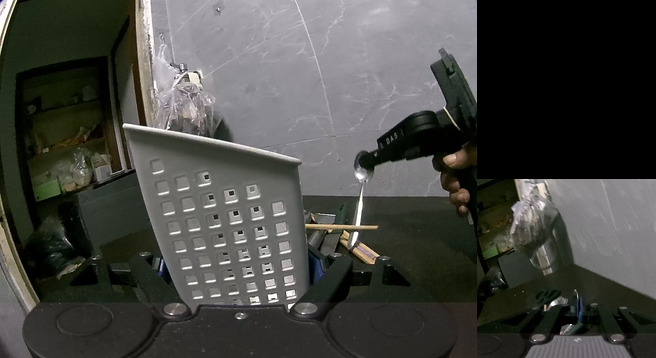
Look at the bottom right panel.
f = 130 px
* **the spot at (477, 262) or the plastic bag at (533, 225) in front:** The plastic bag at (533, 225).
* **farther from lens, the spot at (587, 253) or the spot at (612, 281):** The spot at (587, 253).
* **the spot at (503, 202) camera range:** 70 in.
* **estimated 3D distance, the spot at (649, 217) to the plastic bag at (533, 225):** 18 in.
